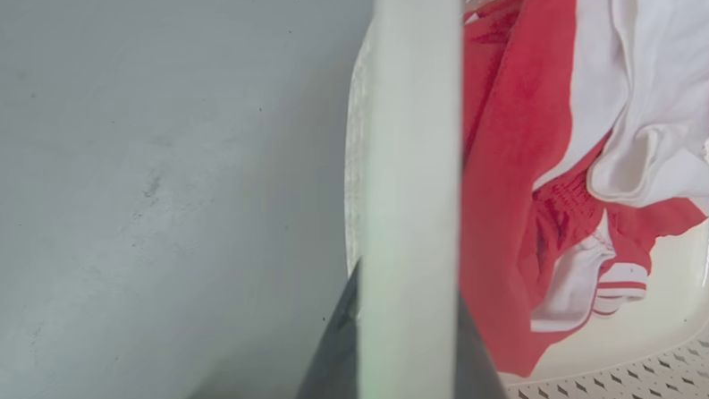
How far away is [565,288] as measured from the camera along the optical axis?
190 mm

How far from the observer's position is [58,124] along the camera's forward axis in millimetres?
228

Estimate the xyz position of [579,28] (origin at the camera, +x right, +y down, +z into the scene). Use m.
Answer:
(0.079, -0.060, 0.148)

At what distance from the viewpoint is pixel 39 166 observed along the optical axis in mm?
225

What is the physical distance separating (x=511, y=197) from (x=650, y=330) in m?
0.19

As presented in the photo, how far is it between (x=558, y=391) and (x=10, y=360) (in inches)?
11.59

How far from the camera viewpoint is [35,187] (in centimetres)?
22.5

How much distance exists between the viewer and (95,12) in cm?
23.2

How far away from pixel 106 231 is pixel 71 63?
0.08 meters

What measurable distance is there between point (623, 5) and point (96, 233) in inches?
9.84

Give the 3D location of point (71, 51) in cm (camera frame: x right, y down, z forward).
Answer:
(-13.6, -7.1, 23.2)

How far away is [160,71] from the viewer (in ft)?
0.76

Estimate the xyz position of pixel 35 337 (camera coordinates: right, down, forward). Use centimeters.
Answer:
(-15.7, 6.8, 22.8)

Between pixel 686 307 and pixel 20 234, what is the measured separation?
0.39 m

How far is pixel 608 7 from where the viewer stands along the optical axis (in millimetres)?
149

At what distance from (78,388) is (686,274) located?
1.211 feet

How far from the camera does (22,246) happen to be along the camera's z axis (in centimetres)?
22.5

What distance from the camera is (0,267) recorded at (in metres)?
0.23
